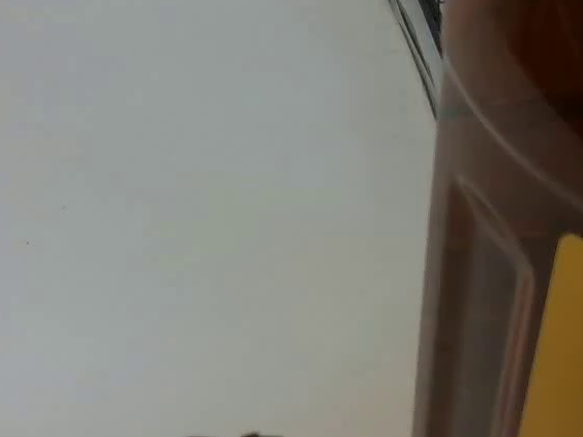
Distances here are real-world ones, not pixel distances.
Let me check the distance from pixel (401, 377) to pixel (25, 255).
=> My estimate is 6.2 inches.
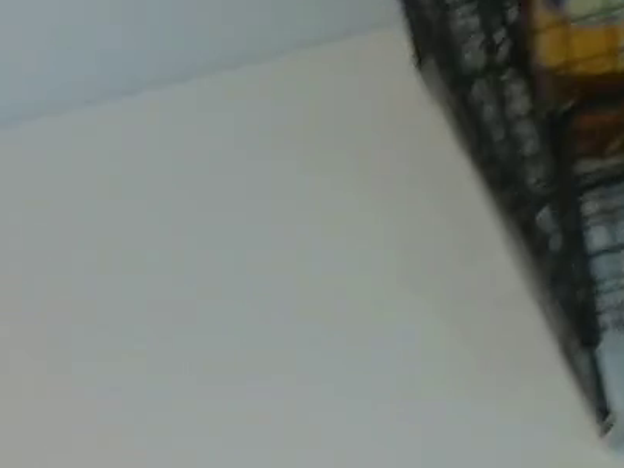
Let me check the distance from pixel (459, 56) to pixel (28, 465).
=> My estimate is 7.8 inches.
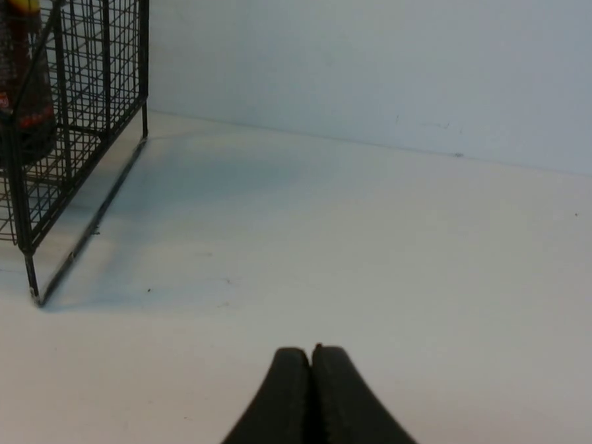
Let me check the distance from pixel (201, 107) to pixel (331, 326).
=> My estimate is 12.1 inches.
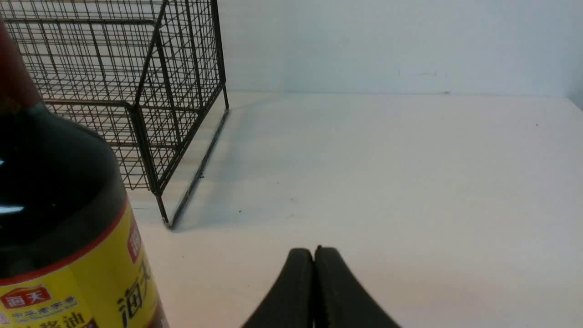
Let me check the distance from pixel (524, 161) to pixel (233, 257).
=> My estimate is 12.8 inches.
